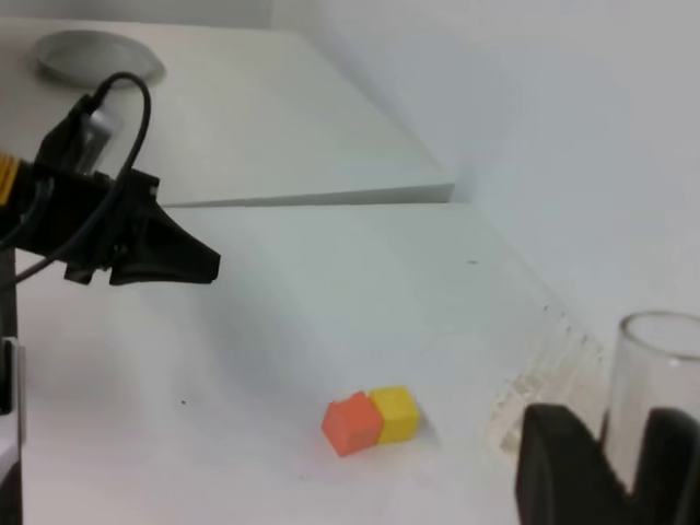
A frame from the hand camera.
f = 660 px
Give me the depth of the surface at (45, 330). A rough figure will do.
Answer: about 62cm
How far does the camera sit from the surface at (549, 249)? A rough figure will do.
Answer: about 88cm
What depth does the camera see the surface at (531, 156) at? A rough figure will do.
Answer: about 89cm
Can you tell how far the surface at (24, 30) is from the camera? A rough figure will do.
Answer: about 111cm
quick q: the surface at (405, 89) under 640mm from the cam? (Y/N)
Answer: N
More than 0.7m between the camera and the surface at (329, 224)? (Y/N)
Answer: Y
